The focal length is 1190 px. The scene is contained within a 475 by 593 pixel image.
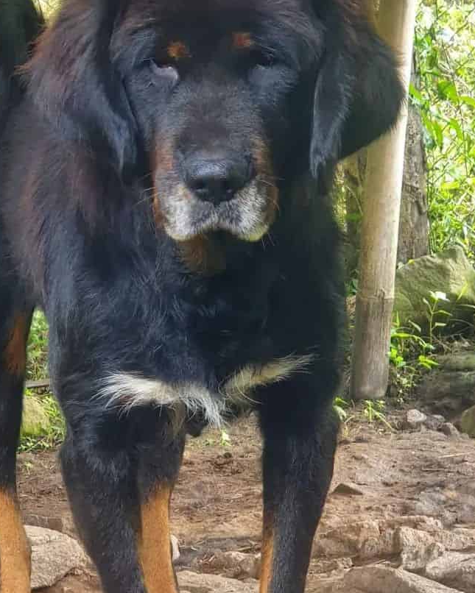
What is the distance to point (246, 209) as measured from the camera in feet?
8.92

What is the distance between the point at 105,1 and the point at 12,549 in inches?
66.1

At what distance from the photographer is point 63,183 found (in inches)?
126

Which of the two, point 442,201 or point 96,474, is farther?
point 442,201

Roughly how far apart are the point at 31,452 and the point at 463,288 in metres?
2.49

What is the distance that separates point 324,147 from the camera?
2820 millimetres

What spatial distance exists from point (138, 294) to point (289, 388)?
46cm

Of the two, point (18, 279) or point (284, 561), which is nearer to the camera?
point (284, 561)

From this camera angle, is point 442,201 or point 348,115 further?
point 442,201

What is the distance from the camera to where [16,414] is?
12.6ft

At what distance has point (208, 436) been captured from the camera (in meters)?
6.05

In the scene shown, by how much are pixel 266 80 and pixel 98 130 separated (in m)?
0.42

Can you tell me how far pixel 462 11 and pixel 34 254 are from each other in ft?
15.0

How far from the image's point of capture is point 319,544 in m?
4.46

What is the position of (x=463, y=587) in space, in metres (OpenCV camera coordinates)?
(0.73, 0.94, 3.86)

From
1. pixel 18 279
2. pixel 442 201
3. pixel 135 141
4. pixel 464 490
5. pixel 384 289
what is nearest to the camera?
pixel 135 141

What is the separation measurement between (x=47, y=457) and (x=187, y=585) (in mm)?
1913

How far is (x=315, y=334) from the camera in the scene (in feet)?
9.95

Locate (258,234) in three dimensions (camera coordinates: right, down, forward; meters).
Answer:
(0.05, -0.14, 2.79)

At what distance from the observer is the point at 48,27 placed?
3117 mm

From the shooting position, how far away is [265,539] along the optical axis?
2991 millimetres

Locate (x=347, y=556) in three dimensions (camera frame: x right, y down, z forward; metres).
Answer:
(0.40, 0.95, 4.35)

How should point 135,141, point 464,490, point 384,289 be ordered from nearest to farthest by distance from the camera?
point 135,141
point 464,490
point 384,289
